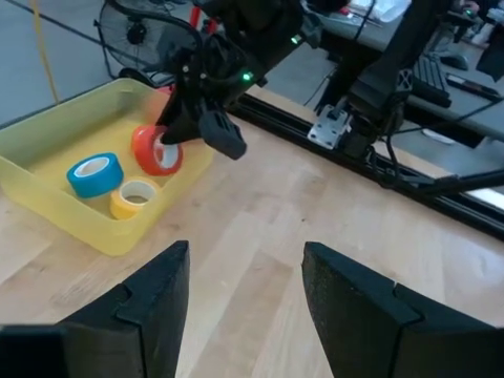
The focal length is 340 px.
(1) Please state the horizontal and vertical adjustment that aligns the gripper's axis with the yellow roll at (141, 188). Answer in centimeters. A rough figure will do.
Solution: Left 10 cm, down 8 cm.
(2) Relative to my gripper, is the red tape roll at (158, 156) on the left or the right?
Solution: Left.
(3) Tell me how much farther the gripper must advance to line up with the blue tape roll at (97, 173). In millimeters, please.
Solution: 269 mm.
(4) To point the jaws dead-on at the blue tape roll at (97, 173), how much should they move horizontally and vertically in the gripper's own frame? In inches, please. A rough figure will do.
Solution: Left 6 in, down 2 in.
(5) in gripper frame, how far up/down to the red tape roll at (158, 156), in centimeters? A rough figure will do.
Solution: Down 5 cm.
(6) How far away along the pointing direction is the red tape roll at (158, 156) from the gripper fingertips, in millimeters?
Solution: 330 mm.
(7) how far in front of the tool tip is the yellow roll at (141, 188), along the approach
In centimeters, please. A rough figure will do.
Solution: 30 cm.
